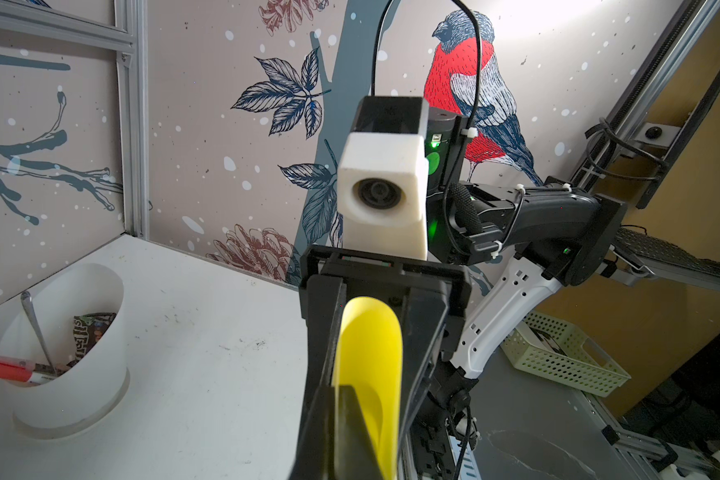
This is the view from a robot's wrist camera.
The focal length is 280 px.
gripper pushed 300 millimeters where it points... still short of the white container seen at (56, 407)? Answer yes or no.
No
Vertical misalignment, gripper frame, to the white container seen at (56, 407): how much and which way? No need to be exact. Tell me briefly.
218 millimeters down relative to the gripper axis.
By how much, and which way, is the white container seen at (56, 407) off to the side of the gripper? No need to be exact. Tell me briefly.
Probably 328 millimeters left.
